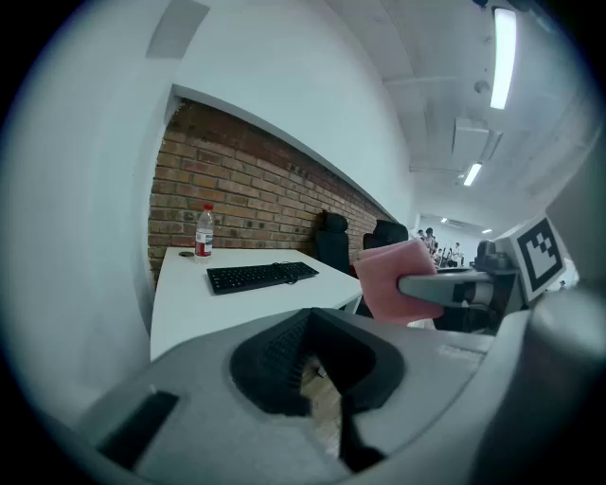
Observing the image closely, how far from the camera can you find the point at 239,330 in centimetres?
7.1

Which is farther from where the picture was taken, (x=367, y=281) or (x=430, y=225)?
(x=430, y=225)

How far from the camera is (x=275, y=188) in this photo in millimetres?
845

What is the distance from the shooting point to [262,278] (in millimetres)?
466

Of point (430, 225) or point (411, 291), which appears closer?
point (411, 291)

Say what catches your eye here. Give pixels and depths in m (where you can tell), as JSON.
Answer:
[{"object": "cloth", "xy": [394, 278], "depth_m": 0.160}, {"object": "black keyboard", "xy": [260, 277], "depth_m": 0.473}, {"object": "plastic water bottle", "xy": [204, 232]}]

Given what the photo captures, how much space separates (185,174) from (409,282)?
838mm

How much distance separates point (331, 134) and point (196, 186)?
89.7cm

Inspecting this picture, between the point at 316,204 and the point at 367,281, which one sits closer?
the point at 367,281

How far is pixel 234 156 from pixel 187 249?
1.697 feet

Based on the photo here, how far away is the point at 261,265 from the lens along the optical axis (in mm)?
557

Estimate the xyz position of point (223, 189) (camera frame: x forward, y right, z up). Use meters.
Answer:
(0.644, -0.424, 0.260)

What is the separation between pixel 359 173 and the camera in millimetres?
1204

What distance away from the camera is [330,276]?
0.710m

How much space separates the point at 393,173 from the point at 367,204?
765 mm

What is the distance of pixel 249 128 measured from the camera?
2.051 ft

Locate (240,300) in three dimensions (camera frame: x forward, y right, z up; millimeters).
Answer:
(360, -184, -167)

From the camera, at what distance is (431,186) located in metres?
2.998
